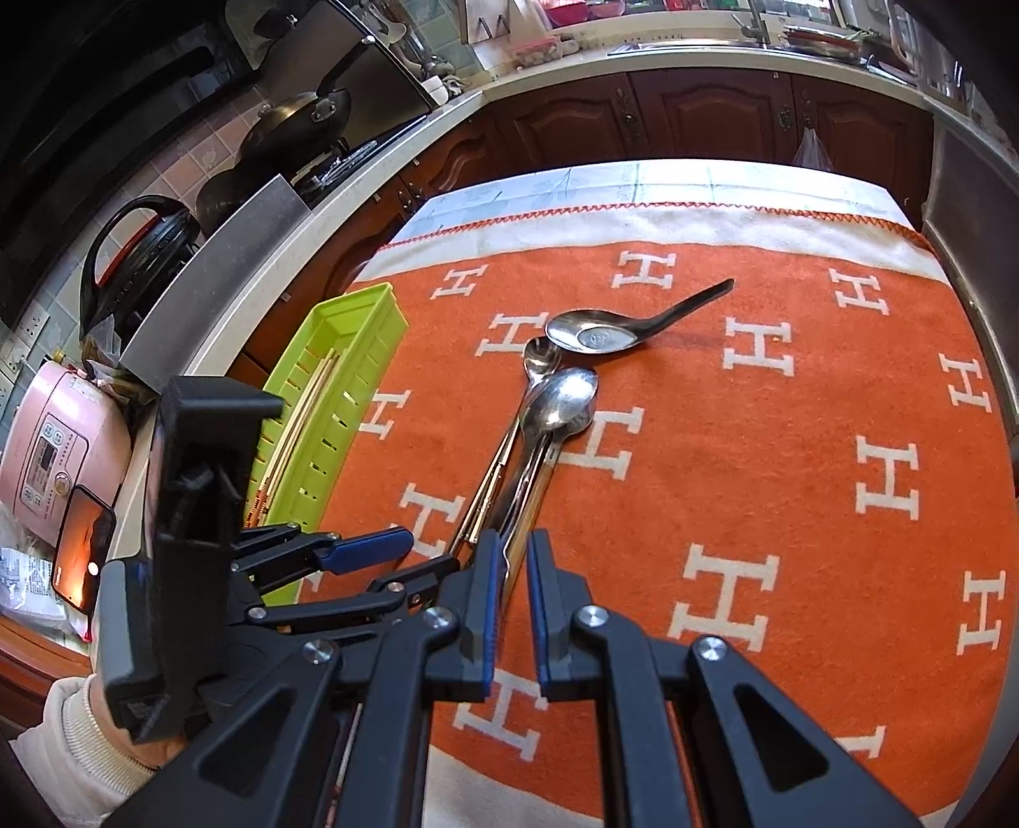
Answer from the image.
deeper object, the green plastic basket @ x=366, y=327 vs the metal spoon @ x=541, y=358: The green plastic basket
